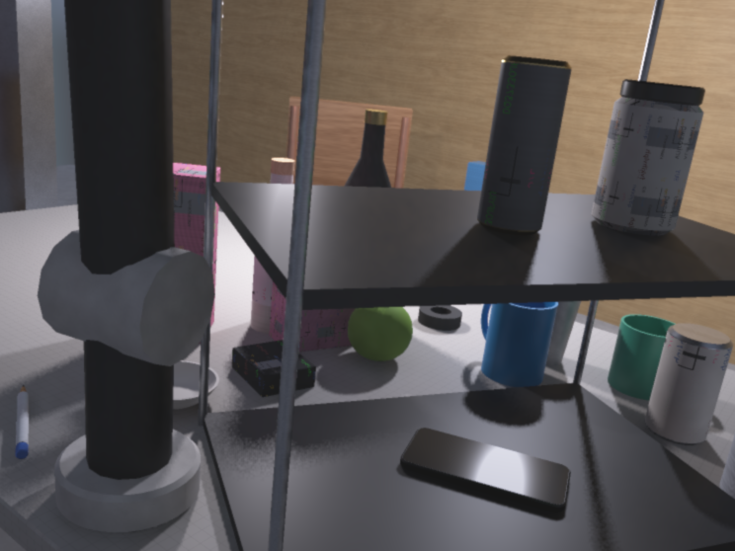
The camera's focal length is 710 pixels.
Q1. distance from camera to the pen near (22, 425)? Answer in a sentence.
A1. The range from the camera to the pen near (22, 425) is 658 millimeters.

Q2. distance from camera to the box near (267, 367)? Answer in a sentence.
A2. The range from the camera to the box near (267, 367) is 791 millimeters.

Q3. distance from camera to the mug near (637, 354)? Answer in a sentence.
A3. The range from the camera to the mug near (637, 354) is 868 millimeters.

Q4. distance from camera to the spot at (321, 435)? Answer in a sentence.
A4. The range from the camera to the spot at (321, 435) is 692 millimeters.

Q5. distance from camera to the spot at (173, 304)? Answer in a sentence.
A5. The range from the camera to the spot at (173, 304) is 517 millimeters.

